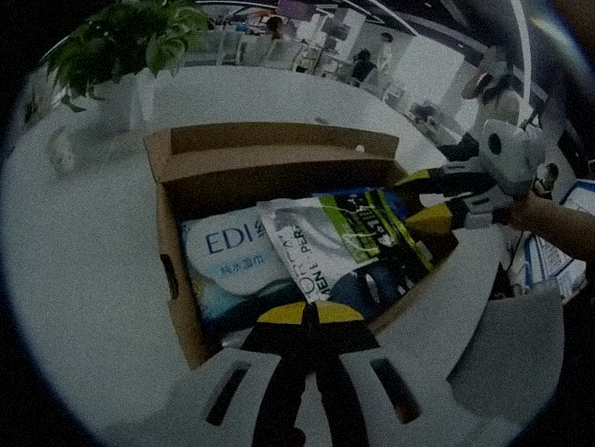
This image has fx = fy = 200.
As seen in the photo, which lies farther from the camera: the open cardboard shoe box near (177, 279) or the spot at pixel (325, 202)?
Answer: The spot at pixel (325, 202).
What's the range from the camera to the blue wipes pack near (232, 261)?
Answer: Around 13.4 centimeters.
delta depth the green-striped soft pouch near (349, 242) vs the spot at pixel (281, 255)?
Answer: Around 2.6 centimeters.
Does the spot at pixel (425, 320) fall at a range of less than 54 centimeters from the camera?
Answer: Yes.
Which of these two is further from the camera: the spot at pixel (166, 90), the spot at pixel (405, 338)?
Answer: The spot at pixel (166, 90).
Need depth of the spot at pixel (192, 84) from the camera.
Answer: Around 44.2 centimeters.
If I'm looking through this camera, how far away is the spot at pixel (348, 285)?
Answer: Around 13.8 centimeters.
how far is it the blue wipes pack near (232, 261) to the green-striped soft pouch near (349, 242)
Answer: Around 9.7 centimeters.
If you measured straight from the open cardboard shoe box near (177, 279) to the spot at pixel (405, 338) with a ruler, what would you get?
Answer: Around 25.6 centimeters.
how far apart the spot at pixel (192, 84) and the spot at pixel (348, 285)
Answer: Around 67.8 centimeters.
